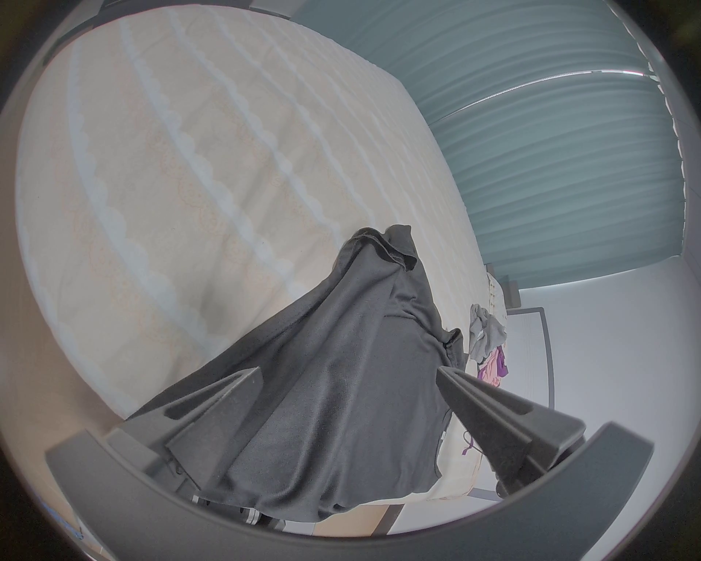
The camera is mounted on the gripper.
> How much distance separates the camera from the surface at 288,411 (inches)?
5.1 in
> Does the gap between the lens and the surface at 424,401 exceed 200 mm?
Yes
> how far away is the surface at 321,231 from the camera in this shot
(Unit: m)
0.188 m
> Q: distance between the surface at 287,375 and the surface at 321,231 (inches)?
5.4 in
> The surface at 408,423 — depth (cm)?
24.8 cm
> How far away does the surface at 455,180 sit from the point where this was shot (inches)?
49.4 in
